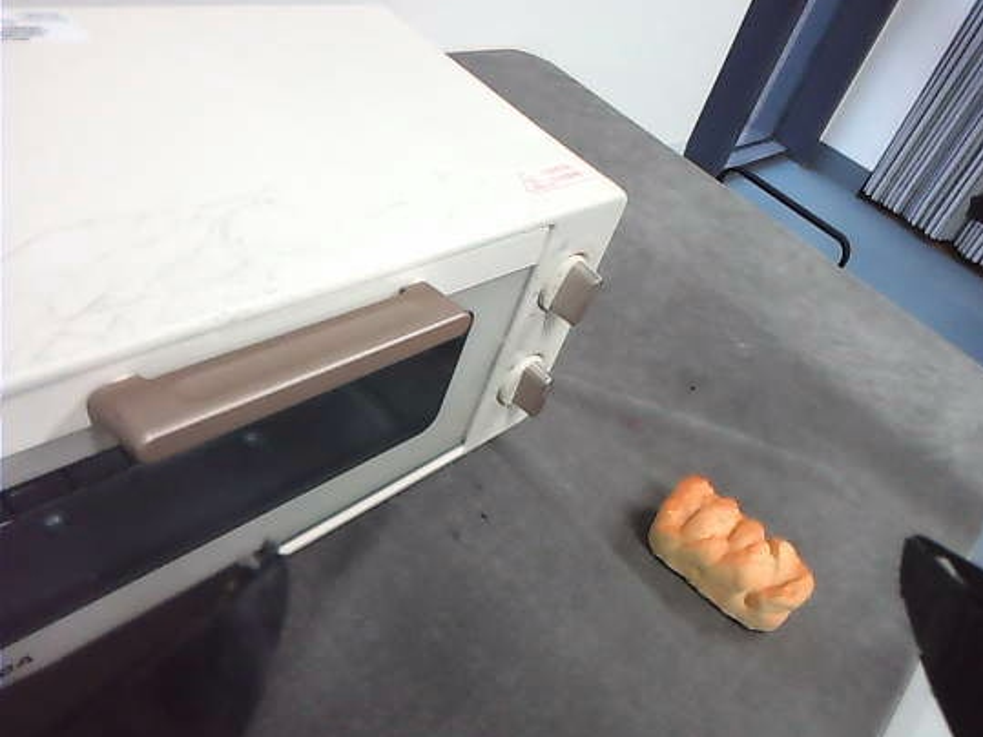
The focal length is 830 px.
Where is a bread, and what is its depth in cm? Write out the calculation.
Position in the image: (748, 573)
Edge pixels: (663, 501), (795, 609)
Span in the image = √((795 − 663)² + (609 − 501)²) = 171 px
True span ≈ 10.2 cm
Depth = focal length × true span ÷ span in the image = 830 × 10.2 ÷ 171 = 49.5 cm
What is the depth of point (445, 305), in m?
0.34
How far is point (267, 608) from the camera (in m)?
0.12
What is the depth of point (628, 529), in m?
0.55
